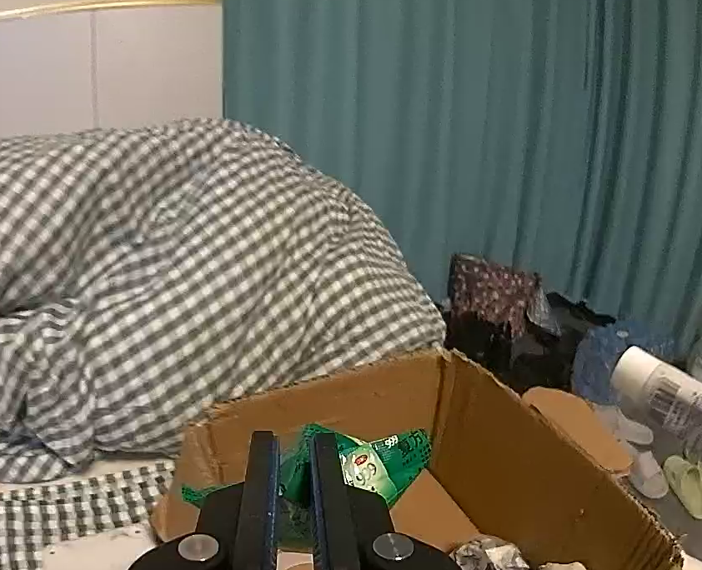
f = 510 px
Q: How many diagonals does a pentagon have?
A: A pentagon has five diagonals.
Q: Pixel (x=10, y=238) further away than the green packet near (x=378, y=464)? Write 1 for yes and 0 for no.
A: 1
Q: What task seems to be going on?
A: Moving a green packet with a gripper
Q: What's the camera's distance to pixel (x=368, y=437)? Don't use digits.
A: Four hundred fifty millimetres.
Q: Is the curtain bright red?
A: No, it's teal.
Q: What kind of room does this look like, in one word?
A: Bedroom
Q: What's the depth to pixel (x=654, y=294)? Don't use digits.
A: One thousand nine hundred forty-six millimetres.
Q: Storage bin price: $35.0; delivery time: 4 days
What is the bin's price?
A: The storage bin costs $35.0.
